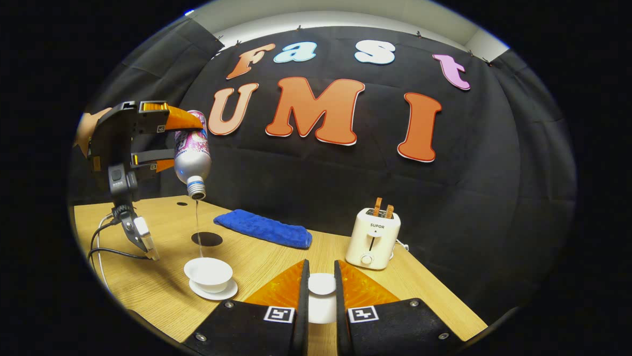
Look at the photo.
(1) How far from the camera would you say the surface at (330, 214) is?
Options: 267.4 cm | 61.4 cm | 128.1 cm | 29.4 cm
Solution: 61.4 cm
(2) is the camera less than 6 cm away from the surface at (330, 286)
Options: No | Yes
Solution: No
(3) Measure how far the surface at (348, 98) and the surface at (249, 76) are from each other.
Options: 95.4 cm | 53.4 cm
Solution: 53.4 cm
